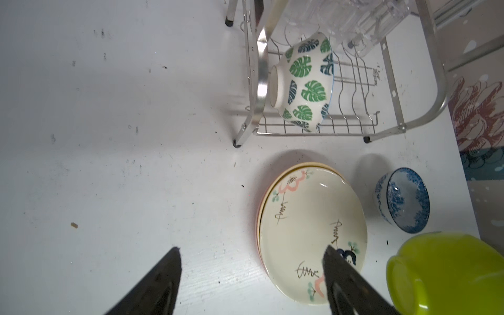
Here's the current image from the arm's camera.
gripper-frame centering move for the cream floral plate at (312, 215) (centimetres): right 11.0 and down 14.2
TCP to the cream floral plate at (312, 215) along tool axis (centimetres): 16.8
